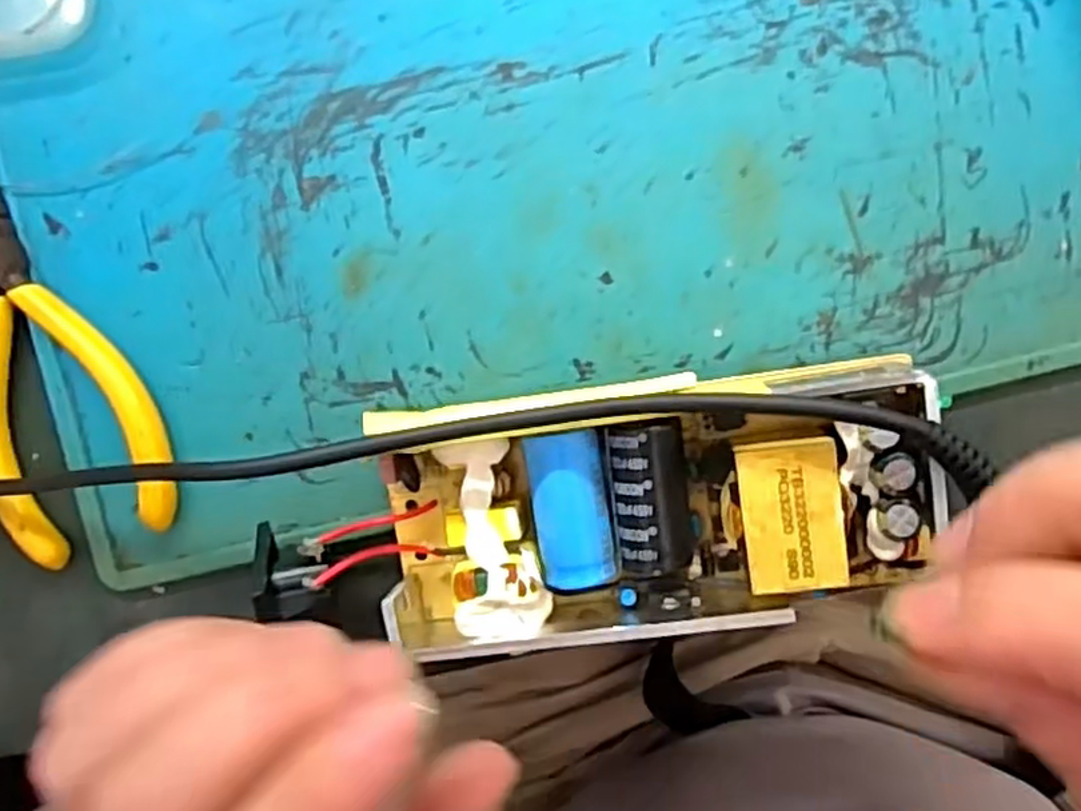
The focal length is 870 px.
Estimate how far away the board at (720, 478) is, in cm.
20.8
